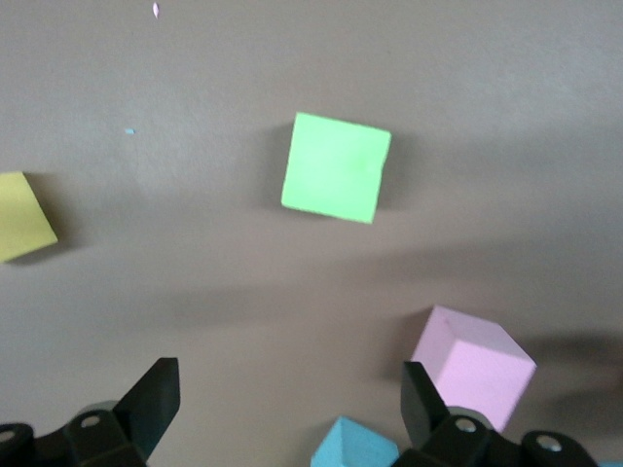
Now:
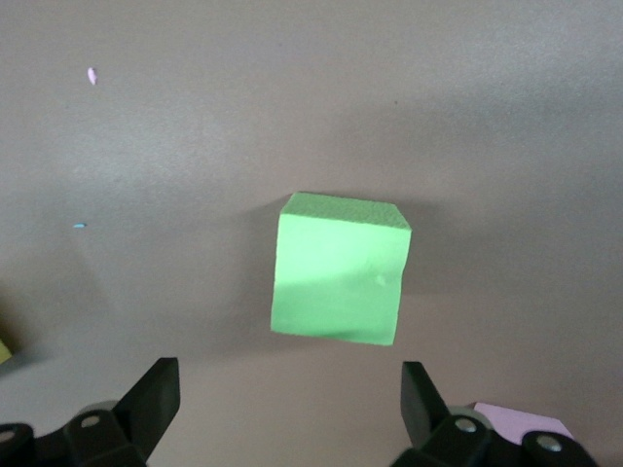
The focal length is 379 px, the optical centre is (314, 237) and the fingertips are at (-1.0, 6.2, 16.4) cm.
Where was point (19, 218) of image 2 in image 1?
[81, 122]
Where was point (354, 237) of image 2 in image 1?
[349, 136]
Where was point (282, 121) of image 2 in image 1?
[300, 59]
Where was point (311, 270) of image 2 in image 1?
[316, 160]
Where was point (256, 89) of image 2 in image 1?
[283, 32]
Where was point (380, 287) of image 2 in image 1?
[365, 174]
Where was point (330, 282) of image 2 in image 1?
[329, 170]
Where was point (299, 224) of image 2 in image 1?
[310, 122]
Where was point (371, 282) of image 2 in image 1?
[359, 170]
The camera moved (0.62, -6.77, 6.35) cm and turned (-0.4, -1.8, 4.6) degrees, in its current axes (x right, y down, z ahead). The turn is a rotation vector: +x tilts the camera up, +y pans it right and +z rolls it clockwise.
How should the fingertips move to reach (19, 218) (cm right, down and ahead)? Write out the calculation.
Same point in image 1: (81, 122)
Lens distortion: small
Corrected for the turn = (81, 122) rotated by (0.4, 1.8, -4.6) degrees = (88, 140)
Shift in y = 140 - 218 = -78 px
Pixels from centre = 140 - 237 = -97 px
Depth = (focal length * move down - pixels from centre * move ahead) / shift = (379 * (-6.77) - (-97) * 6.35) / (-78) = (-2565.83 - (-615.95)) / (-78) = -1949.88 / (-78) = 25.0 cm
Right of the camera ≈ -19.7 cm
Down from the camera ≈ -1.3 cm
From the fingertips = (right, down, depth) - fingertips = (-19.7, -1.3, 25.0) - (-1.0, 6.2, 16.4) = (-18.7, -7.5, 8.6) cm
Between the fingers? no
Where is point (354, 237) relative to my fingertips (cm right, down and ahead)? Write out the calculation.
Same point in image 1: (349, 136)
Lens distortion: small
Corrected for the turn = (349, 136) rotated by (0.4, 1.8, -4.6) degrees = (353, 130)
Shift in y = 130 - 237 = -107 px
Pixels from centre = 130 - 237 = -107 px
Depth = (focal length * move down - pixels from centre * move ahead) / shift = (379 * (-6.77) - (-107) * 6.35) / (-107) = (-2565.83 - (-679.45)) / (-107) = -1886.38 / (-107) = 17.6 cm
Right of the camera = (x - centre x) * depth / focal length = (354 - 314) * 17.6 / 379 = 1.9 cm
Down from the camera = (y - centre y) * depth / focal length = (237 - 237) * 17.6 / 379 = 0.0 cm
From the fingertips = (right, down, depth) - fingertips = (1.9, 0.0, 17.6) - (-1.0, 6.2, 16.4) = (2.9, -6.2, 1.2) cm
Between the fingers? no
